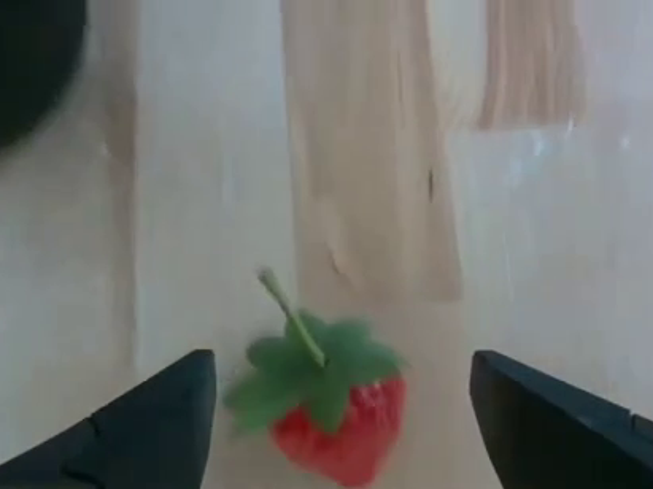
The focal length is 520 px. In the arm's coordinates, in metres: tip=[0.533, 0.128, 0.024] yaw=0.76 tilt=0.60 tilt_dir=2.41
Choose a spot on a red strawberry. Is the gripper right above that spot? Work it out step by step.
Red strawberry: pixel (336, 416)
Where the gripper would land: (357, 379)
Error right in the picture: about -0.005 m
Error up in the picture: about -0.009 m
Picture right, in the arm's axes = (cos(yaw), sin(yaw)) = (cos(0.76), sin(0.76)) = (0.725, 0.689)
Picture up, in the arm's axes = (-sin(yaw), cos(yaw)) = (-0.689, 0.725)
Move = error right * picture right + error up * picture up = -0.005 * (0.725, 0.689) + (-0.009) * (-0.689, 0.725) = (0.003, -0.010) m
Target = tip + move = (0.533, 0.128) + (0.003, -0.010) = (0.536, 0.118) m
Length of the move = sqrt(0.003^2 + (-0.010)^2) = 0.010 m
Lined up (within 0.02 m)? 0.010 < 0.02, so yes
